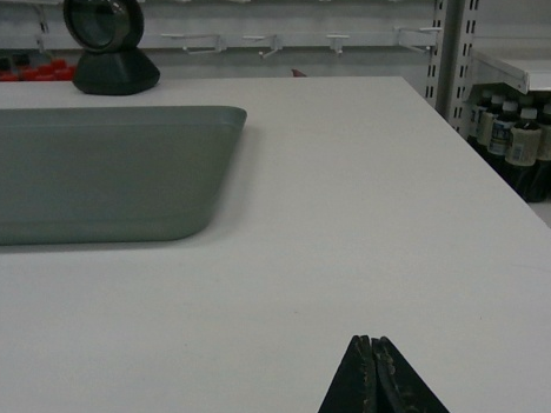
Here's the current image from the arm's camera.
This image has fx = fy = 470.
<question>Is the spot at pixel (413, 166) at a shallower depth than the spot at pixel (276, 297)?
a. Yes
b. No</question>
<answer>b</answer>
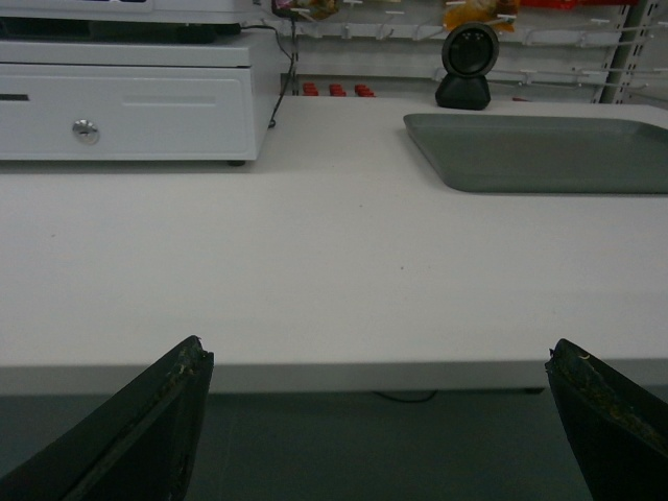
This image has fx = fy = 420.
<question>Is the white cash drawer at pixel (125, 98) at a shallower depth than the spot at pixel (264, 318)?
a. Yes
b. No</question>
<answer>b</answer>
